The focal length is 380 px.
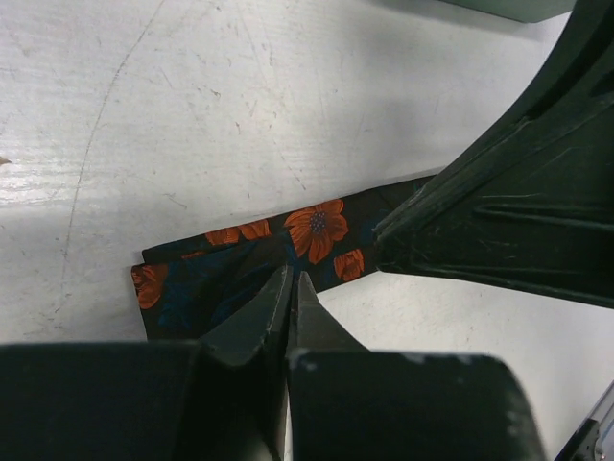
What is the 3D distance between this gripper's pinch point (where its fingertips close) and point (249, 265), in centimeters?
3.2

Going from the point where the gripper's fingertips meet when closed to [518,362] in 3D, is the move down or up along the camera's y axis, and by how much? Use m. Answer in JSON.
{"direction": "down", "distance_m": 0.107}

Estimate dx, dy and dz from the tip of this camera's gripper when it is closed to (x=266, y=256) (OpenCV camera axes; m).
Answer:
(-0.013, -0.007, 0.030)

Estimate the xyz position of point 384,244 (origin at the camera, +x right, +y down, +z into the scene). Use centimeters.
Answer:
(2.7, 0.3, 12.8)

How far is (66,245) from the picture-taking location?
13.6 cm

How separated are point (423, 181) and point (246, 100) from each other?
13.9 cm

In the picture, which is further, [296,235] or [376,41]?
[376,41]

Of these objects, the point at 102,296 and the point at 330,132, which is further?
the point at 330,132

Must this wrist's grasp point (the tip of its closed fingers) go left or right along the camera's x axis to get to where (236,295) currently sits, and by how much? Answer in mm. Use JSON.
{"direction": "left", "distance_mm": 26}

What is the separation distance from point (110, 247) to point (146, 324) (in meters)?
0.033

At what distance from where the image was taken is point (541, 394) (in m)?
0.395

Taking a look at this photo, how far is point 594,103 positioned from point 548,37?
1.343 ft

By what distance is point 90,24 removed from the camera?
140 millimetres

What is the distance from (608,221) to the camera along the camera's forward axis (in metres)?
0.110

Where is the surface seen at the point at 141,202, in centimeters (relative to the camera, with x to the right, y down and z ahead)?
(-6.6, -1.3, 15.1)

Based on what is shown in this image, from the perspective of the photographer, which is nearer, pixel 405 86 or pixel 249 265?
pixel 249 265

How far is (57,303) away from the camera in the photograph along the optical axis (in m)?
0.134

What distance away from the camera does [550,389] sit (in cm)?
41.0

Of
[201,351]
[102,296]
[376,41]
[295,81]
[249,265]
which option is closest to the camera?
[201,351]

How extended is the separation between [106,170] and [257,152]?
69 millimetres

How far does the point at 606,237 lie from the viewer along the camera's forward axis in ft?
0.367

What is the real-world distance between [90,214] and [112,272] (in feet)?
0.076

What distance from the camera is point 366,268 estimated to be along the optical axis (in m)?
0.221

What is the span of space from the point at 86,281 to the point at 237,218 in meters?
0.068

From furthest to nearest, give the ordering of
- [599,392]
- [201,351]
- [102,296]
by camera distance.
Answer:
[599,392]
[102,296]
[201,351]

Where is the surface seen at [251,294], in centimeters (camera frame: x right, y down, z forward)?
(-2.5, 2.7, 17.5)

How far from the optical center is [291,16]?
19.8 centimetres
